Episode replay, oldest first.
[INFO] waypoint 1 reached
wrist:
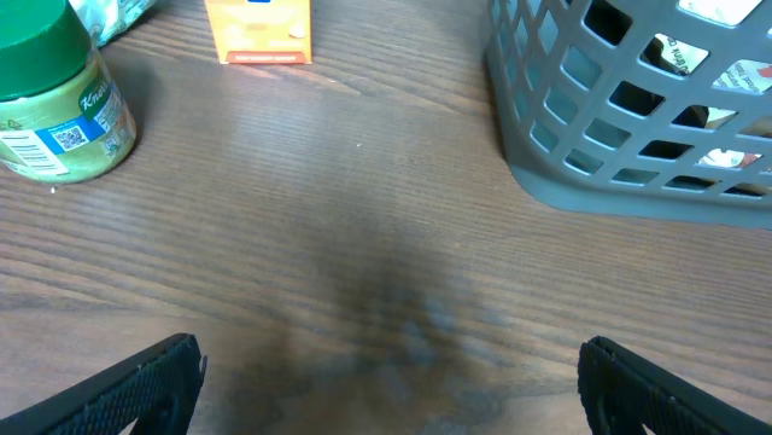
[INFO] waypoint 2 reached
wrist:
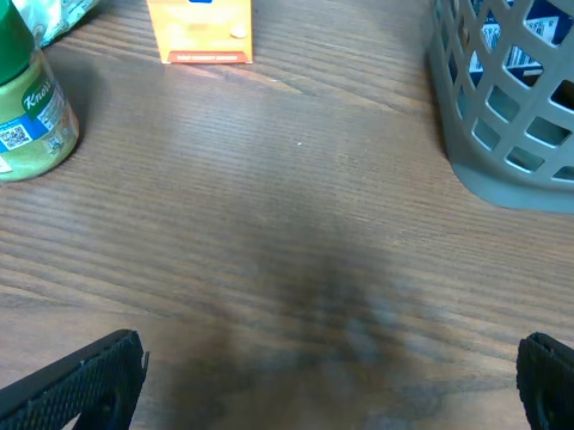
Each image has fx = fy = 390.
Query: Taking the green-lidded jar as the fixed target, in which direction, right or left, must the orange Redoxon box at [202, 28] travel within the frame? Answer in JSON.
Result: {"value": "left"}
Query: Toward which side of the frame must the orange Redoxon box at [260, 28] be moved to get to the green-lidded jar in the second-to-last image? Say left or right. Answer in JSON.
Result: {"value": "left"}
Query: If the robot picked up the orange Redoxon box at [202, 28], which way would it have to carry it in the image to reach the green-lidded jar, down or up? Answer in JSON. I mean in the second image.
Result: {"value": "down"}
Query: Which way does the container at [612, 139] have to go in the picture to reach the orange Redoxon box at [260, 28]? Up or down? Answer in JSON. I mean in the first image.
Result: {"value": "up"}
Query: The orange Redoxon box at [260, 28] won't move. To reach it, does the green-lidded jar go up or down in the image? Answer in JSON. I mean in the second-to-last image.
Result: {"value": "up"}
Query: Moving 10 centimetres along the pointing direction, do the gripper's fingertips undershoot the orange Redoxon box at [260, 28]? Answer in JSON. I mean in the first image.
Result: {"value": true}
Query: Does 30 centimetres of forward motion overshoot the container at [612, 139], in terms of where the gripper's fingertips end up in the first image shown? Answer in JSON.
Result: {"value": true}
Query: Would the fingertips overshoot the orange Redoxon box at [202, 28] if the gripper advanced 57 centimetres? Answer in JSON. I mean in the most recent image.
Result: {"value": true}
